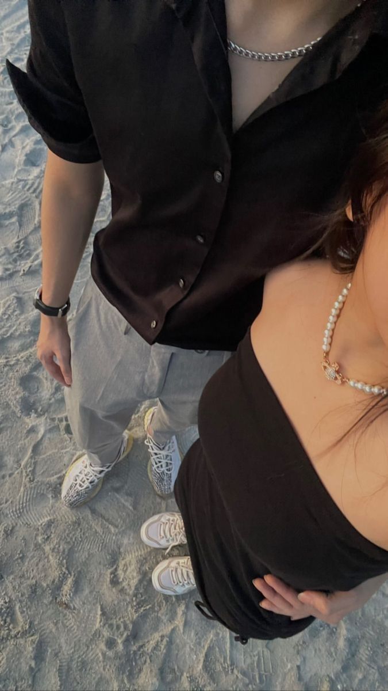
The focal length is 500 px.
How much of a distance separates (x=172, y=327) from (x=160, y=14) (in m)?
0.47

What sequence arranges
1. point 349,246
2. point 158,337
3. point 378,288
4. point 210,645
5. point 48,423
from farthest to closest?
1. point 48,423
2. point 210,645
3. point 158,337
4. point 349,246
5. point 378,288

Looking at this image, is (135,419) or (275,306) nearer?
(275,306)

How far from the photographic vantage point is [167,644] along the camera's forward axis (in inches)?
54.4

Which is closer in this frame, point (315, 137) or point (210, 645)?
point (315, 137)

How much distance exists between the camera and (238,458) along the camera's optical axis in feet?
2.48

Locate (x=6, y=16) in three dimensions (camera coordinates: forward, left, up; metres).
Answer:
(2.77, 1.04, 1.82)

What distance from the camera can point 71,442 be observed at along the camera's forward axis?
1646 millimetres

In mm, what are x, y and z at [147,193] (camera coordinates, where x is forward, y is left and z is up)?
(714, 67, 216)

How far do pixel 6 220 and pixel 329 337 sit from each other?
5.77 ft

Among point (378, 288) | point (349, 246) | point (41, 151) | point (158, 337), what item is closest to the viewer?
point (378, 288)

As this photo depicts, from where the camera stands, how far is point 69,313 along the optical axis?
189 cm

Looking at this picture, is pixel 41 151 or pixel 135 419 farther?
pixel 41 151

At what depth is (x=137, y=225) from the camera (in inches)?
31.1

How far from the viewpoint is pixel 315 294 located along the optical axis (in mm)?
735

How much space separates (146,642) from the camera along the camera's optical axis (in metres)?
1.38

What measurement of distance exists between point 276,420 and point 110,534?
99 centimetres

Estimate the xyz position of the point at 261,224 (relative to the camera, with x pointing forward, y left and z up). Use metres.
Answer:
(0.68, -0.09, 0.16)

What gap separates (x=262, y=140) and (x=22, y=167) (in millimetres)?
1925

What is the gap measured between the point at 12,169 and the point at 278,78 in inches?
76.1

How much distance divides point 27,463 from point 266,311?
113cm

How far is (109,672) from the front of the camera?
1.34 metres

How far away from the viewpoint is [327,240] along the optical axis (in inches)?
27.4
